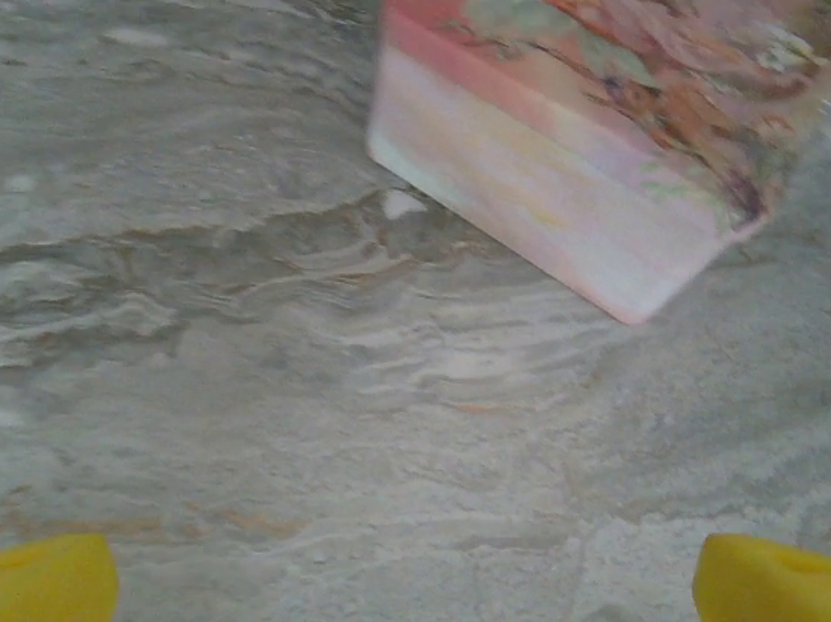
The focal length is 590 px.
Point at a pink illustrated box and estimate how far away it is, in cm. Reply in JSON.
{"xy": [615, 126], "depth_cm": 22.3}
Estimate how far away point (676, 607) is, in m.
0.233
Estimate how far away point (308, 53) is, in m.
0.344
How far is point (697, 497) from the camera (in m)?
0.256
